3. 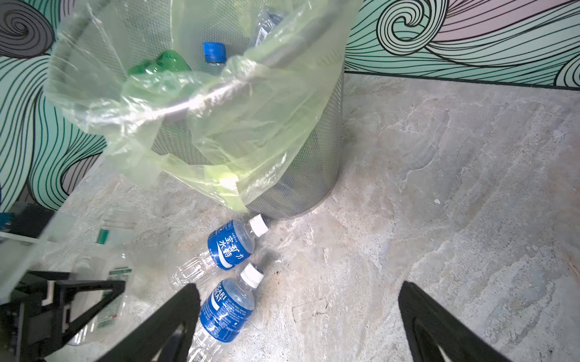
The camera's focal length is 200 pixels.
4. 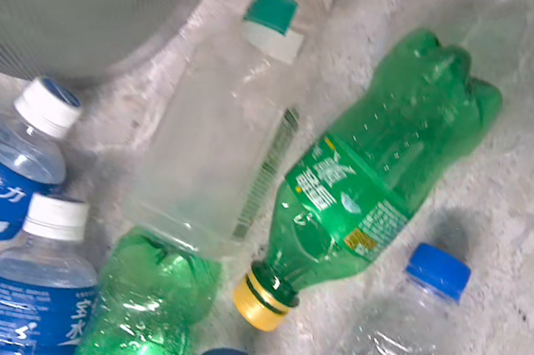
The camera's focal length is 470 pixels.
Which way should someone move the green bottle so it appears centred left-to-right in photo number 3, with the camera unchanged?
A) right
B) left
A) right
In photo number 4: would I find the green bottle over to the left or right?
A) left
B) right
B) right
